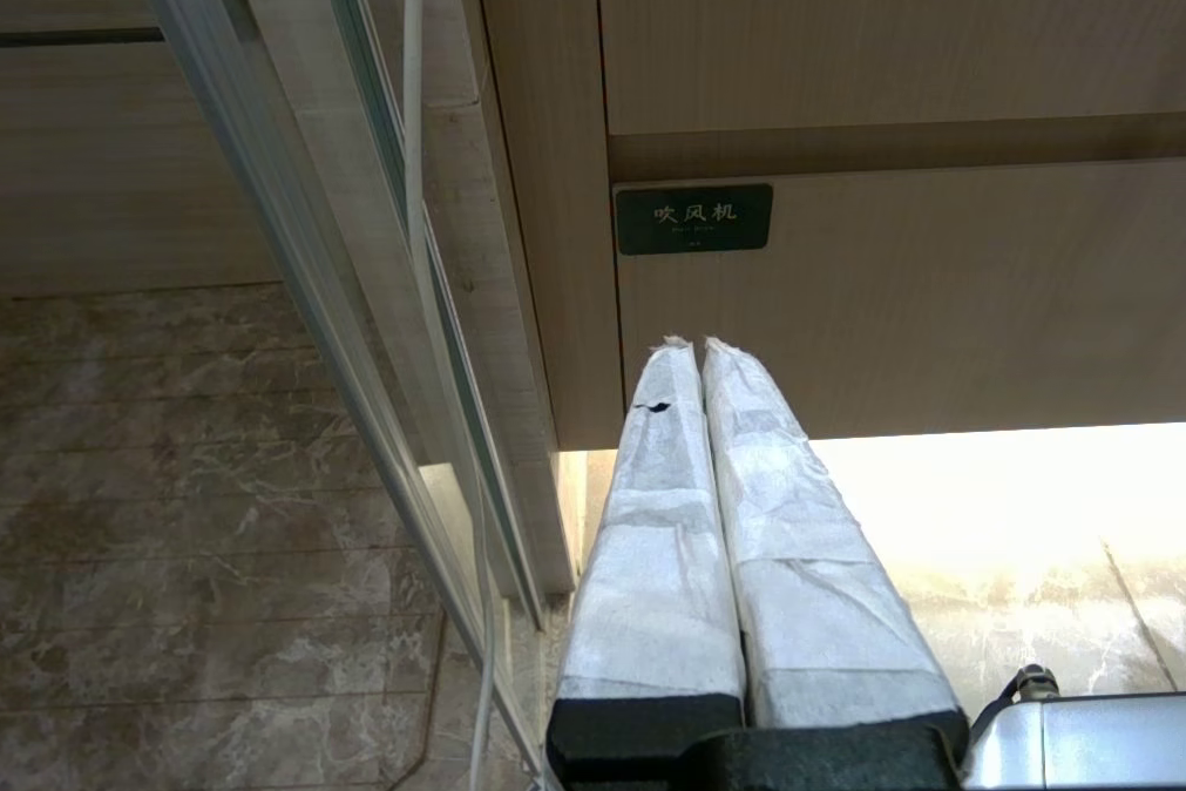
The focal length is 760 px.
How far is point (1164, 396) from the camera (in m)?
0.637
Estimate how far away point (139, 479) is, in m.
0.890
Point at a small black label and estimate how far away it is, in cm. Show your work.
Pixel: (693, 218)
Edge pixels: (614, 223), (771, 216)
Span in the image = √((771 - 614)² + (223 - 216)²) = 157 px
Real span ≈ 10.1 cm
Distance from the camera = focal length × real span / span in the image = 760 × 10.1 / 157 = 48.9 cm
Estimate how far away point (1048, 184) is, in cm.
48.1
